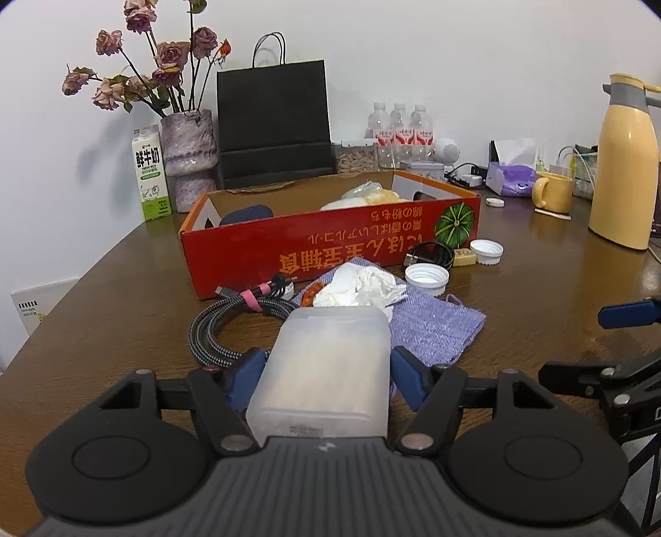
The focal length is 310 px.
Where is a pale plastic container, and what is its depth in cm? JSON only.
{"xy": [324, 383], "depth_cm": 11.6}
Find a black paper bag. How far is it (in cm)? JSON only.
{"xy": [274, 135], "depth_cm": 64.5}
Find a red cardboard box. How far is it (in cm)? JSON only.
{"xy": [301, 243], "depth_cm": 28.9}
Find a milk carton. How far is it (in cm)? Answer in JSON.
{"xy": [150, 172], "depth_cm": 62.5}
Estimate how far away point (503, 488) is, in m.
0.040
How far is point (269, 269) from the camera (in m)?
0.293
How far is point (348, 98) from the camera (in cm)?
73.0
